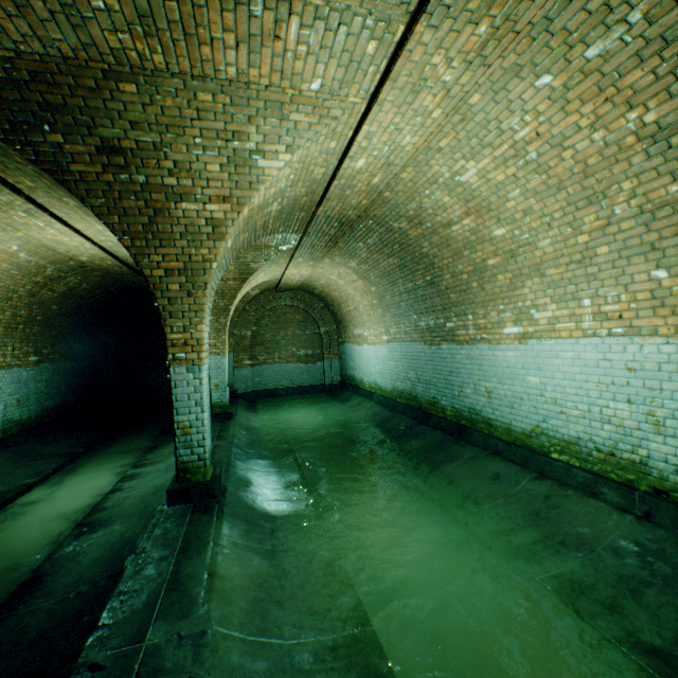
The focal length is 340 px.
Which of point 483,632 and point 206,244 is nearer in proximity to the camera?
point 483,632

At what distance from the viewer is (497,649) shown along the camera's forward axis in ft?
8.77

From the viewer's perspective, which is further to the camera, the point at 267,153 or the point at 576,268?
the point at 576,268

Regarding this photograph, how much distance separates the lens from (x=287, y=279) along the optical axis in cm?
1176

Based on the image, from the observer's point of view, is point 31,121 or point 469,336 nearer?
point 31,121

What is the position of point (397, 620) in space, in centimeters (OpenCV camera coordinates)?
(52, 250, 301)

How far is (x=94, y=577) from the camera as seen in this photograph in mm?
3418

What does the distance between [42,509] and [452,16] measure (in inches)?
328

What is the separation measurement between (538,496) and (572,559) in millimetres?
1049

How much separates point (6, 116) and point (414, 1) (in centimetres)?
357

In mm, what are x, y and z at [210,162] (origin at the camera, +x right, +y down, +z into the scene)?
(-1408, -1929, 3707)

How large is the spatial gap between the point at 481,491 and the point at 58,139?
6.54m

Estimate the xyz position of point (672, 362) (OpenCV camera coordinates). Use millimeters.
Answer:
(3250, 232, 3307)

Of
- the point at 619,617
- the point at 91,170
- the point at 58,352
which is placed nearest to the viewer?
the point at 619,617

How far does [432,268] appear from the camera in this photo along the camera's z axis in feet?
22.0

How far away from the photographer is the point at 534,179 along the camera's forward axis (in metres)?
3.91

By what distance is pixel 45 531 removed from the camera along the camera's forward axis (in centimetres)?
491

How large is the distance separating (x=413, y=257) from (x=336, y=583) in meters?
5.68

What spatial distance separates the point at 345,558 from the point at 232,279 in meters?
7.02

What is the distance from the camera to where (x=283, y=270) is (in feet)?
35.6

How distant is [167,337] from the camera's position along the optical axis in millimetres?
4492

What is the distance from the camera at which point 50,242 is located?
656 centimetres

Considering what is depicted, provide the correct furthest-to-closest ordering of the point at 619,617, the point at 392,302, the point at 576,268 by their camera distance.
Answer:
1. the point at 392,302
2. the point at 576,268
3. the point at 619,617
